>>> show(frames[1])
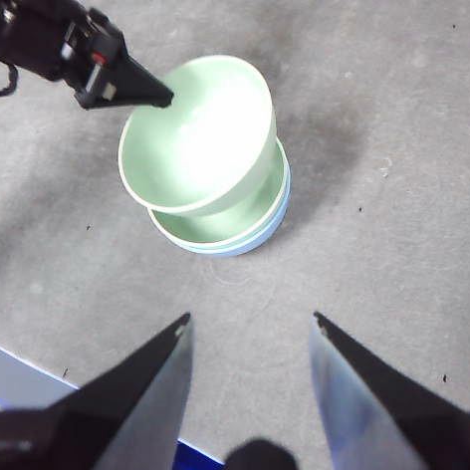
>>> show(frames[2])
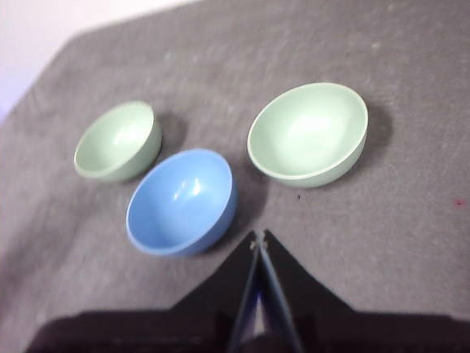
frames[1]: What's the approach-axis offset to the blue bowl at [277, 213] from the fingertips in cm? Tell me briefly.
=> Approximately 25.9 centimetres.
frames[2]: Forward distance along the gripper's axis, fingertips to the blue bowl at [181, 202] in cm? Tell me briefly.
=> The blue bowl at [181, 202] is 31.0 centimetres ahead.
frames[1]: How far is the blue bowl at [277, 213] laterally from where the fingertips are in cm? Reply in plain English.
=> 2.2 centimetres to the right to line up with the blue bowl at [277, 213].
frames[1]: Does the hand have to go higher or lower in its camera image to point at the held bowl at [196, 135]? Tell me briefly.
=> The answer is up.
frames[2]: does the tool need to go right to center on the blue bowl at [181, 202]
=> No.
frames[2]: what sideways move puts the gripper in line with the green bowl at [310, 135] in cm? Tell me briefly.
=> Estimate: 6.3 centimetres to the right.
